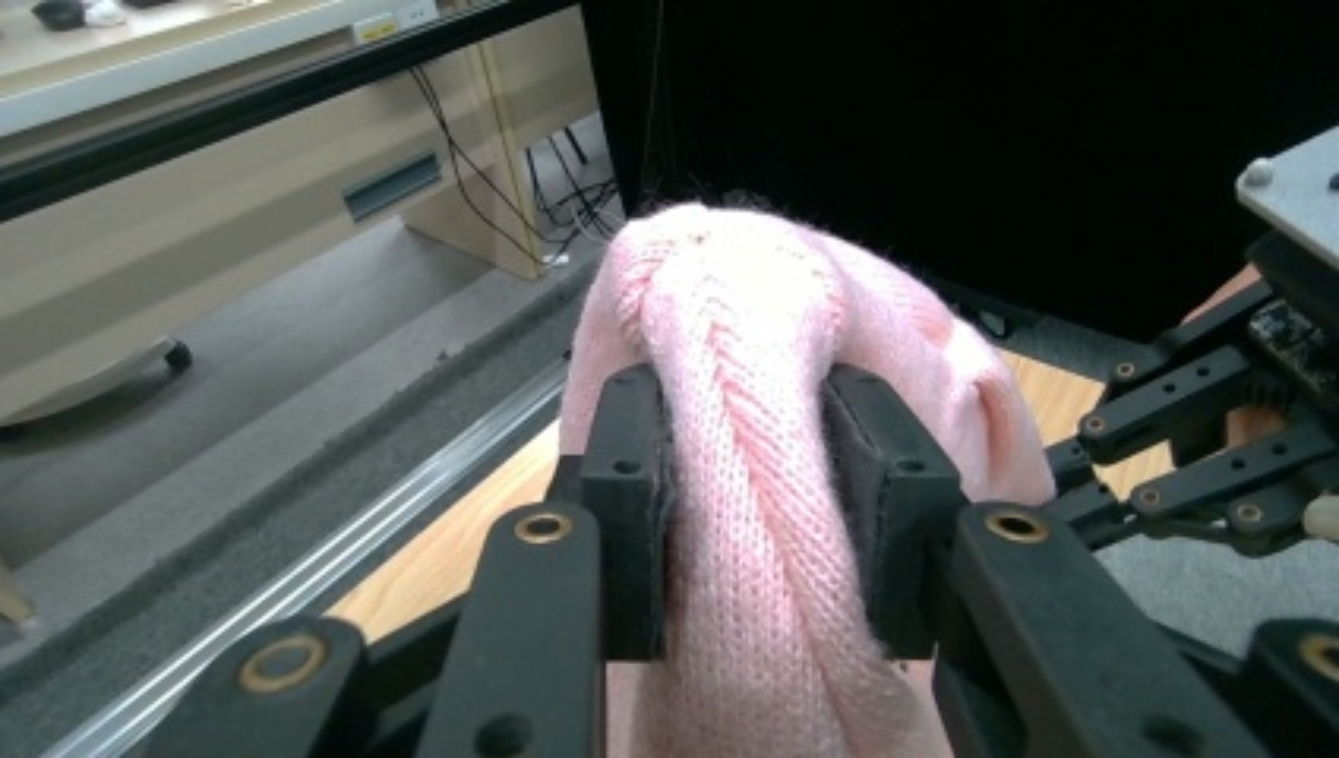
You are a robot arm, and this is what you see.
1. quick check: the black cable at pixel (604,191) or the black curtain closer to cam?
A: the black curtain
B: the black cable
A
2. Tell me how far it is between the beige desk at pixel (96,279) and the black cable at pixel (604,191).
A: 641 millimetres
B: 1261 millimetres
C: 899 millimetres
B
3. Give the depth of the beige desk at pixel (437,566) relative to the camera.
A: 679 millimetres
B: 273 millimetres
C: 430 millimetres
C
